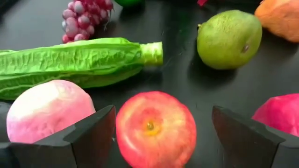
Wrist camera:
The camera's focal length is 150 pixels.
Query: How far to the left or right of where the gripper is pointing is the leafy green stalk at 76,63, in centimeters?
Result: left 9.9 centimeters
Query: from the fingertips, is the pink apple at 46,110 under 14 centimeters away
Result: yes
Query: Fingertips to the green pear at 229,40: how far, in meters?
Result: 0.121 meters
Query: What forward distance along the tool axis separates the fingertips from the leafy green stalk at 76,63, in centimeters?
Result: 8.2 centimeters
